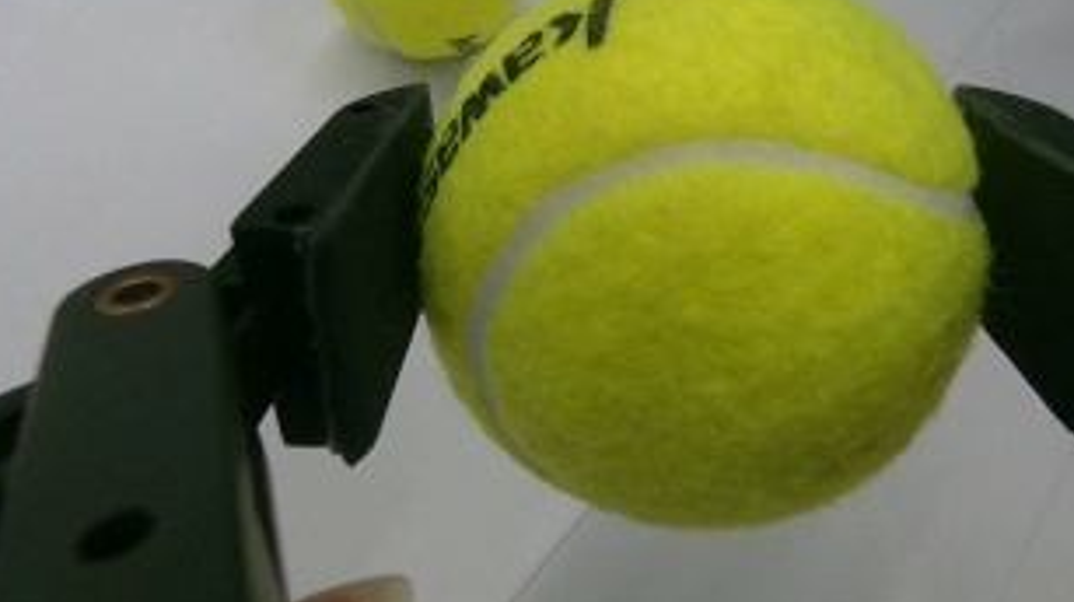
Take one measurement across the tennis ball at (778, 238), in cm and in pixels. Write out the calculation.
Actual size: about 6.6 cm
Edges: (423, 249), (986, 232)
Size in the image = sqrt((986 - 423)^2 + (249 - 232)^2) = 563 px
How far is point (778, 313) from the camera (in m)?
0.075
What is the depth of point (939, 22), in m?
0.302
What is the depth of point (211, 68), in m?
0.260
